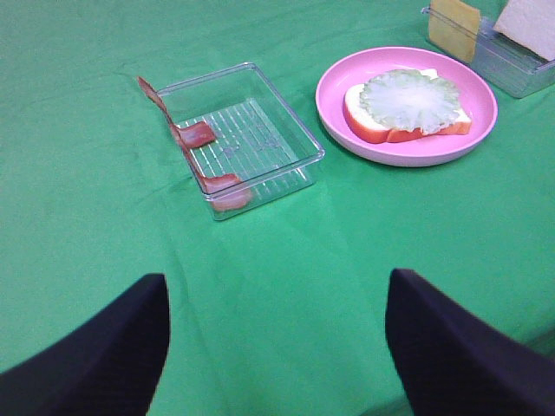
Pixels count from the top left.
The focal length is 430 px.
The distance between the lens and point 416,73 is 21.7 inches.
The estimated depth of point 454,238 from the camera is 16.6 inches.
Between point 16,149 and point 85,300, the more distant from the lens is point 16,149.
